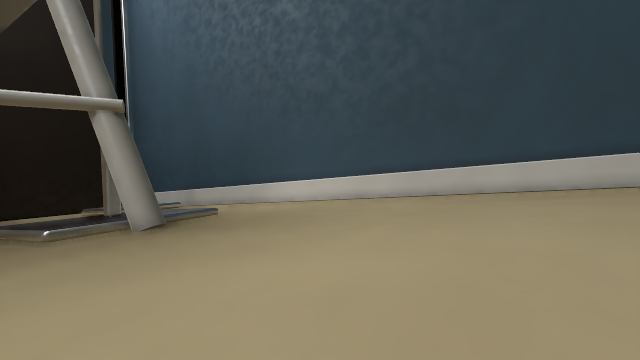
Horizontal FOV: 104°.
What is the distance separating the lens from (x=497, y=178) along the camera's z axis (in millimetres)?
781

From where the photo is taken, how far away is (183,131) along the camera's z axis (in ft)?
4.89

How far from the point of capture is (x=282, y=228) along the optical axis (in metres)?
0.39

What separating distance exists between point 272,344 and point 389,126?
964mm

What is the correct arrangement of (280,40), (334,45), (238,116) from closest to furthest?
(334,45) → (280,40) → (238,116)

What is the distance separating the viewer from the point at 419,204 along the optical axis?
60.9 centimetres

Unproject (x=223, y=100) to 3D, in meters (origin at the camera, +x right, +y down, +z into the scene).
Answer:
(-0.518, -0.427, 1.352)

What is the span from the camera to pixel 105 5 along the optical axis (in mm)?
648

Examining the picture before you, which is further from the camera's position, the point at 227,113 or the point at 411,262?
the point at 227,113

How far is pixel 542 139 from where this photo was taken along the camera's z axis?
780 mm

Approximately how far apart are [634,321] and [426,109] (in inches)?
36.18

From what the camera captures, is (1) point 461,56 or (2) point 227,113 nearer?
(1) point 461,56

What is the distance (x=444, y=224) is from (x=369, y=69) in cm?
84.6

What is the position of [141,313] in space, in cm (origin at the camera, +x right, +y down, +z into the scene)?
(-9.6, 7.2, 13.6)

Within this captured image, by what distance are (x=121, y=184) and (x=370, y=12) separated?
1.04 meters

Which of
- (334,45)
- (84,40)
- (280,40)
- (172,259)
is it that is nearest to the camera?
(172,259)

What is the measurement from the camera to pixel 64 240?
0.42 meters

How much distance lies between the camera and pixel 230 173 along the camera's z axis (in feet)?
4.38

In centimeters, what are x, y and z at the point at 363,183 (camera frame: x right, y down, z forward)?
(16.6, 1.3, 96.4)

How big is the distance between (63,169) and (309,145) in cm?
134.4

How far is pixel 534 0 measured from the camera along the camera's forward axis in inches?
30.91

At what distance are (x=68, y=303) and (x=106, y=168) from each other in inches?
24.10

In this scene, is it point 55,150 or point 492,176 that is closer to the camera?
point 492,176
